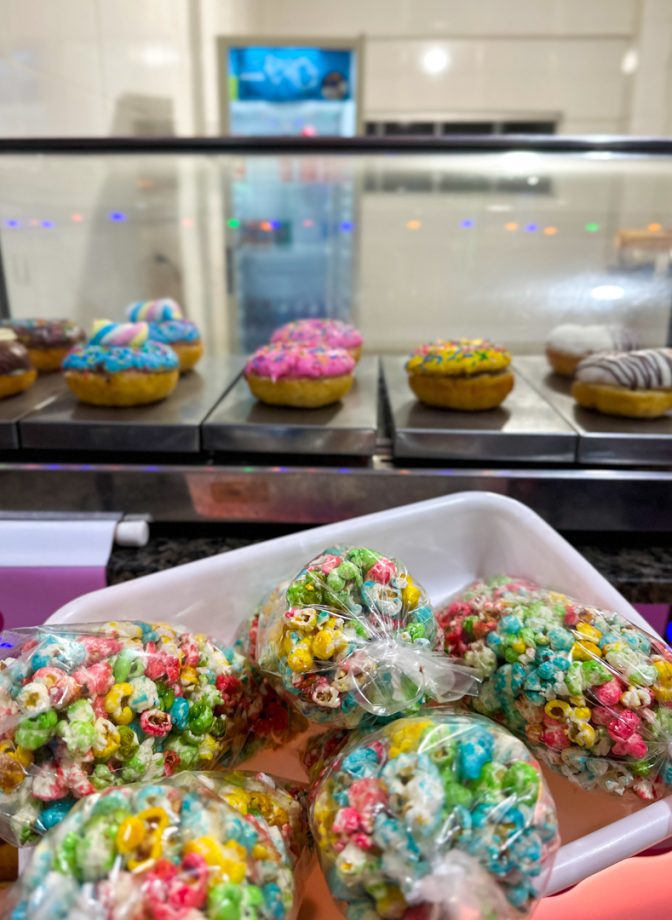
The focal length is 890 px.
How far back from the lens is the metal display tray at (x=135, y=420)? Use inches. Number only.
27.0
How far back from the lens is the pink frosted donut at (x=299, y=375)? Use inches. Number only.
27.7
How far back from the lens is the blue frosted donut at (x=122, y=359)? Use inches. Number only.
27.7
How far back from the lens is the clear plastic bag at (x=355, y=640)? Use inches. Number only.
17.2
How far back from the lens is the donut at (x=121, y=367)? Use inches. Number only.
27.7
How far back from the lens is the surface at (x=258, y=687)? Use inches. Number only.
19.0
